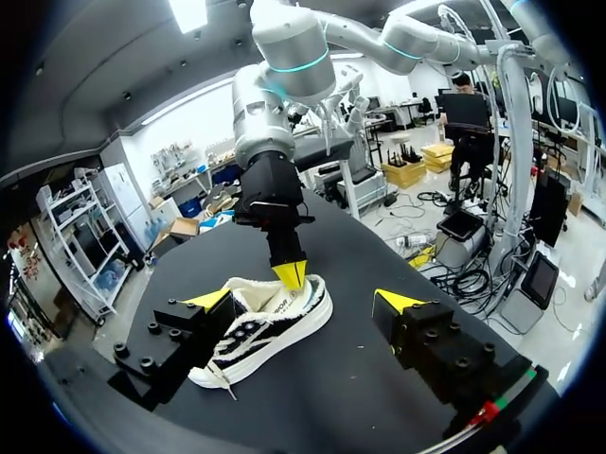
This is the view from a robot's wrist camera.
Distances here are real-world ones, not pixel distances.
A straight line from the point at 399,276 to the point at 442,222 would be 85.3 cm long.
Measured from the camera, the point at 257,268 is 42.5 cm away.
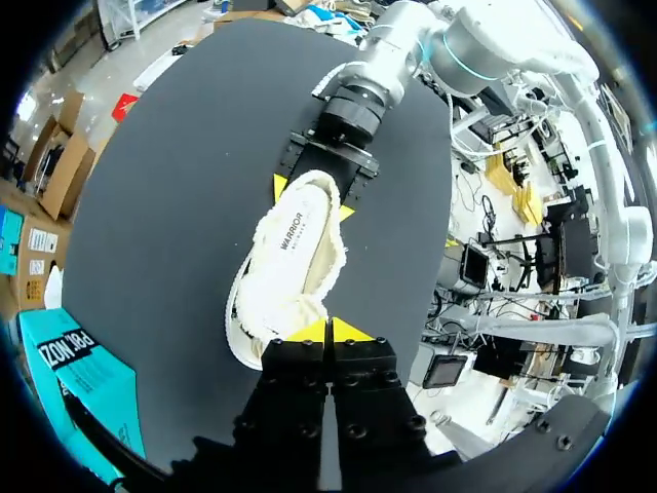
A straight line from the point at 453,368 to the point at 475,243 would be 106.8 cm long.
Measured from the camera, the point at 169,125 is 25.4 cm away.
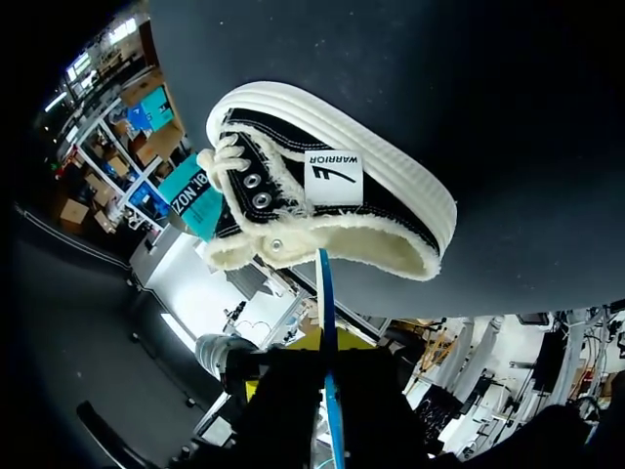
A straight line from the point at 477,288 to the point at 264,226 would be 21.3 cm long.
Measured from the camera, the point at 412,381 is 239.3 cm away.
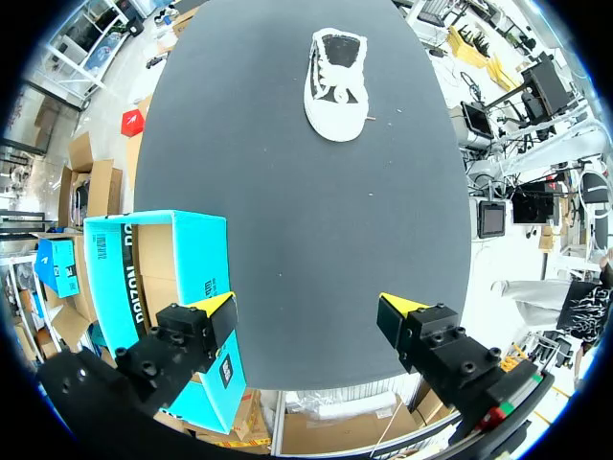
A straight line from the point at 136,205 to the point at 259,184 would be 28.1 cm long.
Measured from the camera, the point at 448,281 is 32.0 cm away.
